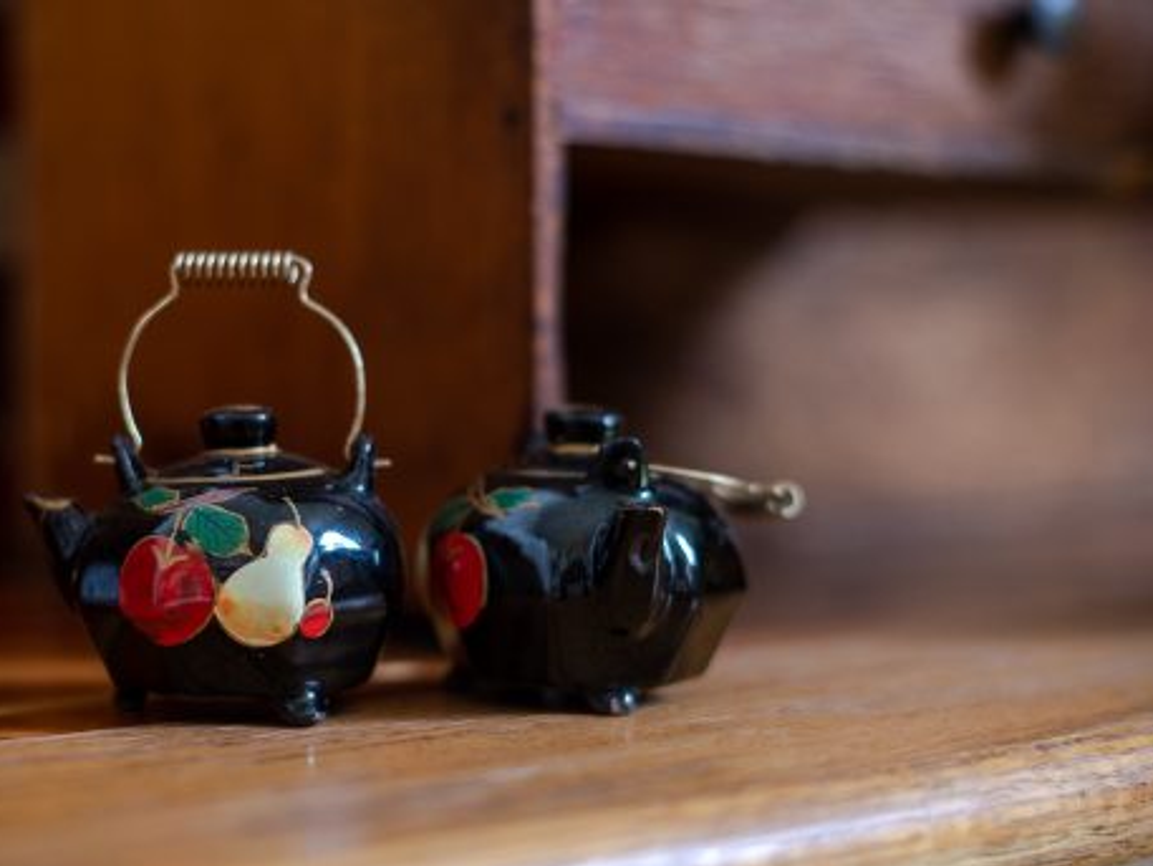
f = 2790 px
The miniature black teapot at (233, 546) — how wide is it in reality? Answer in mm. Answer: About 53 millimetres across.
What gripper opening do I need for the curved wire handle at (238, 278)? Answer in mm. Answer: Something like 37 millimetres.
